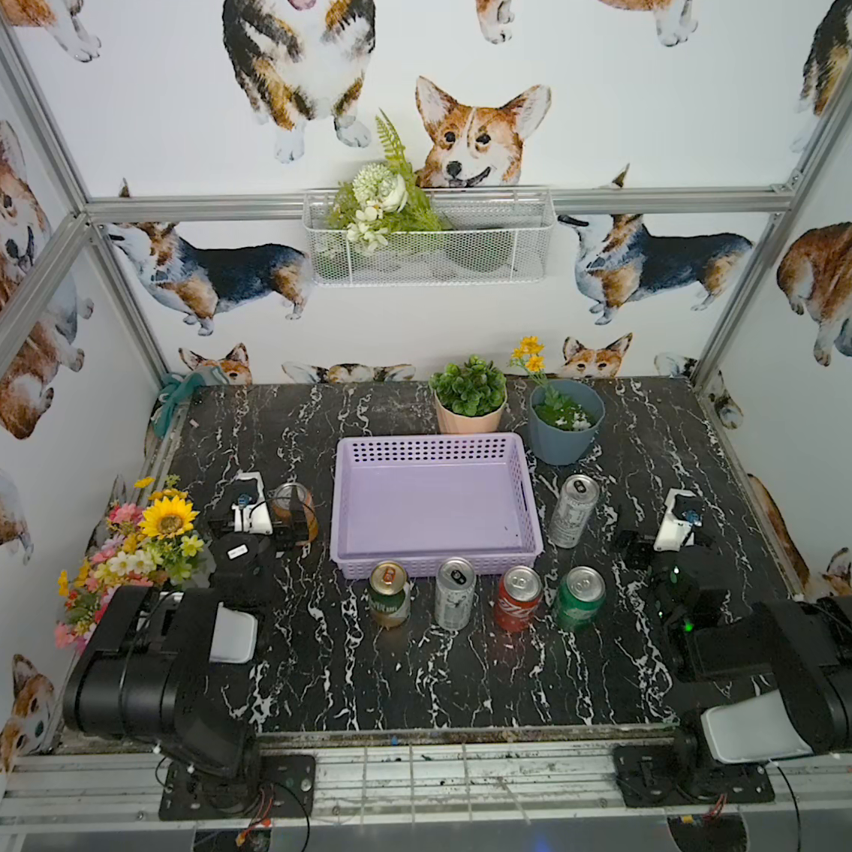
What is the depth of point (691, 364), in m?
1.268
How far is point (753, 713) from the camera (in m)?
0.579
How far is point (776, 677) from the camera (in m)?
0.508
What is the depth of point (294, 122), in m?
0.863
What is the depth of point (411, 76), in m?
0.824
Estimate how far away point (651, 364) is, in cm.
126.9
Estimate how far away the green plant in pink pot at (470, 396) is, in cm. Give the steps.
Edges: (434, 404), (506, 388)
Physical span ≈ 13.8 cm
Span in the image = √((506 - 434)² + (404 - 388)²) = 74 px
Focal length ≈ 560 px
Distance from the camera = focal length × physical span / span in the image = 560 × 13.8 / 74 = 104.4 cm
